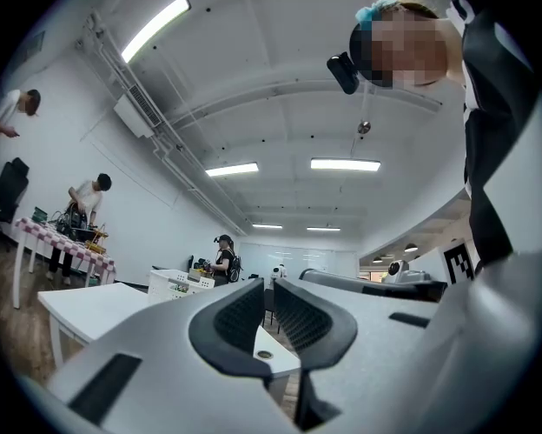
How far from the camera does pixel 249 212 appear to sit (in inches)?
228.27

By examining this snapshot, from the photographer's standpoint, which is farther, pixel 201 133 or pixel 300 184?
pixel 300 184

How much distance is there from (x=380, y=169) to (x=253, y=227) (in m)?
5.50

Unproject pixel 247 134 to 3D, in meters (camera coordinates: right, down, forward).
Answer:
(-0.515, -1.791, 2.537)

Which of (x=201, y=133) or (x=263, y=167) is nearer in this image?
(x=201, y=133)

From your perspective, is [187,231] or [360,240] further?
[360,240]

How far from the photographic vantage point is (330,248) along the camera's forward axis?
17.245 feet

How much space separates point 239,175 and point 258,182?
2.063 feet

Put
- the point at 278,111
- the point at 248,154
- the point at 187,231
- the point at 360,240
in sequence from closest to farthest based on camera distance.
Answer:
the point at 278,111
the point at 248,154
the point at 187,231
the point at 360,240

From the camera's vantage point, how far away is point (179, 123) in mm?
2102

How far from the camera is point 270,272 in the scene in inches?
209.98

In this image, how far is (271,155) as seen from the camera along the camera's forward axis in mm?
3004

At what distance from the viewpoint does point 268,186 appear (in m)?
4.15

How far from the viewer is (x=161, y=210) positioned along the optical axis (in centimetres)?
271.4

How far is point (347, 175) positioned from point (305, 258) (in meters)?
3.65

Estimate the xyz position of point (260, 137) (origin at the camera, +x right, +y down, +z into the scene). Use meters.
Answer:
(-0.234, -1.724, 2.592)

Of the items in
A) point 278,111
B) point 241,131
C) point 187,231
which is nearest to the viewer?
point 278,111

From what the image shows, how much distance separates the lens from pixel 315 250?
5348mm

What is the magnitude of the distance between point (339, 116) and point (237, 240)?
6.04 meters

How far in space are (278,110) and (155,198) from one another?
3.30 metres

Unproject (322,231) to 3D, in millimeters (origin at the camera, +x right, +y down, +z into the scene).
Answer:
(2300, 660, 5605)

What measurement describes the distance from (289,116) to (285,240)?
15.605 ft

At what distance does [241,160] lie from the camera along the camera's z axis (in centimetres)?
327.5
